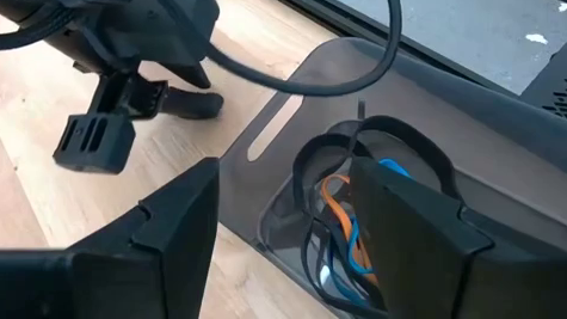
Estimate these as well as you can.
The along-axis distance from the fingertips to the bin at [531, 201] works out to 10.1 centimetres.
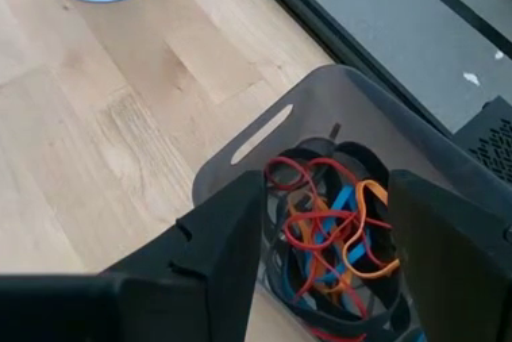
The along-axis distance from the fingertips to the bin at [293, 123] works out to 18.8 centimetres.
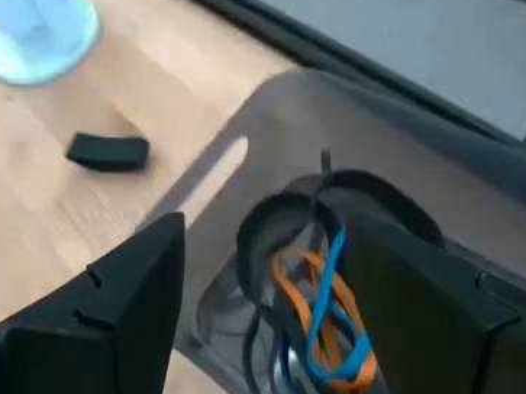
The along-axis distance from the fingertips to the bin at [334, 105] works out to 13.0 centimetres.
